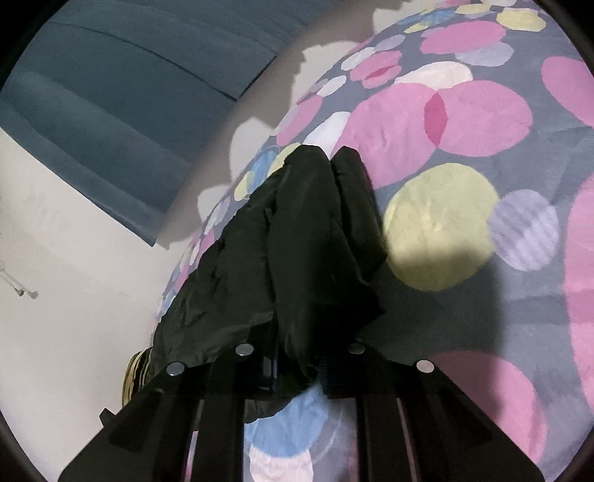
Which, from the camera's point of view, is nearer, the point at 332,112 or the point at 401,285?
the point at 401,285

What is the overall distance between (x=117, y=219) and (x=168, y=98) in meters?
0.525

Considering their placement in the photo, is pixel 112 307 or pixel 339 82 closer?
pixel 339 82

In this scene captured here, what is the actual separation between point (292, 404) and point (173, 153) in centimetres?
67.1

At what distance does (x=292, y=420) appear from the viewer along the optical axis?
0.143 metres

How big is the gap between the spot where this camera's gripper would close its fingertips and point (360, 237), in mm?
64

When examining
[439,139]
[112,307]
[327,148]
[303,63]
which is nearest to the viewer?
[439,139]

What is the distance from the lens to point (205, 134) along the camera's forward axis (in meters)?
0.564

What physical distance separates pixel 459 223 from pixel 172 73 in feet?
2.376

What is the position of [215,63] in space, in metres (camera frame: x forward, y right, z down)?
(0.405, -0.207, -0.461)

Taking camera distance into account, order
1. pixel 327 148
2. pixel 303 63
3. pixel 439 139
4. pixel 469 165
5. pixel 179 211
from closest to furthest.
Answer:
pixel 469 165 → pixel 439 139 → pixel 327 148 → pixel 303 63 → pixel 179 211

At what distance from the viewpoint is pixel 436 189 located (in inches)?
5.69

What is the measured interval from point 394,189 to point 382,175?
0.95 inches

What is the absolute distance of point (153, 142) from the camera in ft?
1.697

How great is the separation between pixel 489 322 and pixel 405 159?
0.506 feet

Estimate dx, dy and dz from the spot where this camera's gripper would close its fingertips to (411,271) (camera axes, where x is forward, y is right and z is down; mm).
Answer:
(7, 72, -21)

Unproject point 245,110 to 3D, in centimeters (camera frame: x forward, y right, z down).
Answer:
(60.9, -16.4, -42.9)

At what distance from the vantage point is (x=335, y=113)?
1.081 ft

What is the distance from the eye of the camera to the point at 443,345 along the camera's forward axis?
3.83 inches

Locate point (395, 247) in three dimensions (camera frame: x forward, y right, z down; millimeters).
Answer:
(155, 70, -1)

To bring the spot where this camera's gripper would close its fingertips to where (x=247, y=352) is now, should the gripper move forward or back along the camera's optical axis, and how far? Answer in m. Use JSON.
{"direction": "back", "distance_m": 0.053}

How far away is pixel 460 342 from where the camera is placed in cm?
9.1

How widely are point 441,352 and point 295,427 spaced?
12.2cm

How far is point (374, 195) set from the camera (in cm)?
19.6

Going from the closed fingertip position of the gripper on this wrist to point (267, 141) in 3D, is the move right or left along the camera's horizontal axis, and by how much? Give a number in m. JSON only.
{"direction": "left", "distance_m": 0.080}

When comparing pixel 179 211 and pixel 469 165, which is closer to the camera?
pixel 469 165

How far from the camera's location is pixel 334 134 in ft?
1.002
